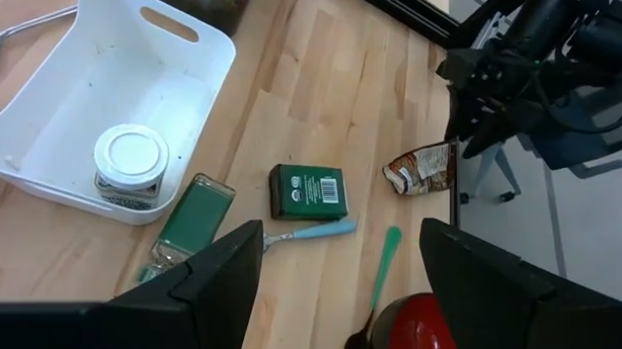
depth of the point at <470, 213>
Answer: It's roughly 67.5 in from the lens.
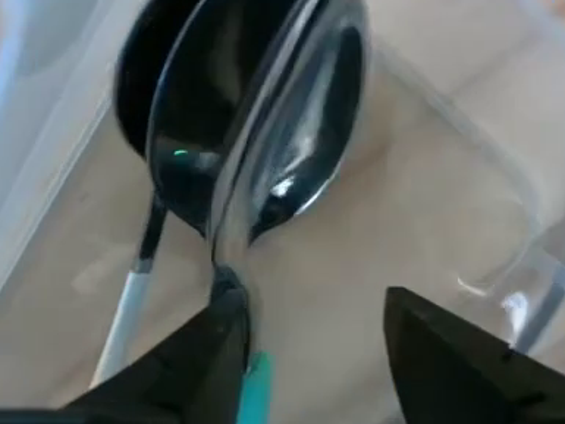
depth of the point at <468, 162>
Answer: It's roughly 5.0 in from the lens.
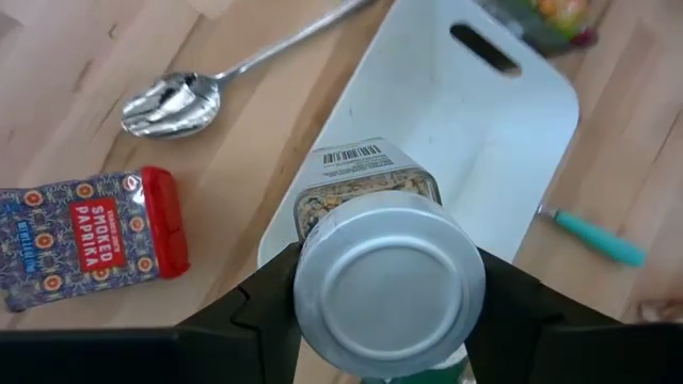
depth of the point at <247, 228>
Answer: It's roughly 9.7 in from the lens.
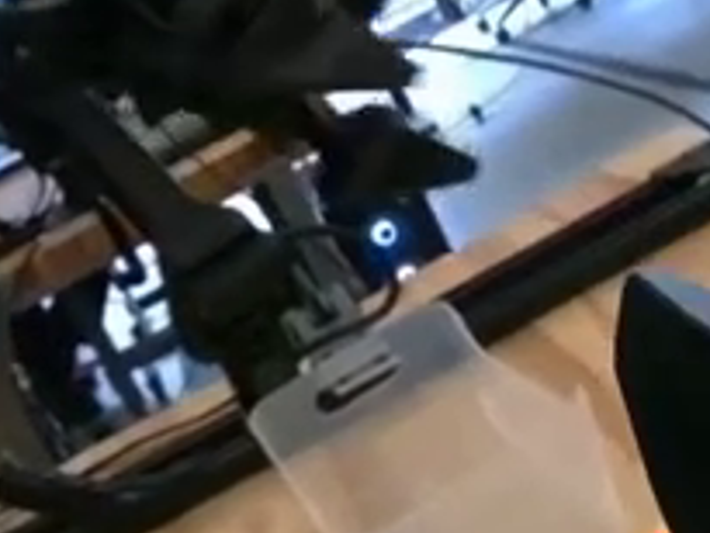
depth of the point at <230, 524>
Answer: It's roughly 29.4 in from the lens.
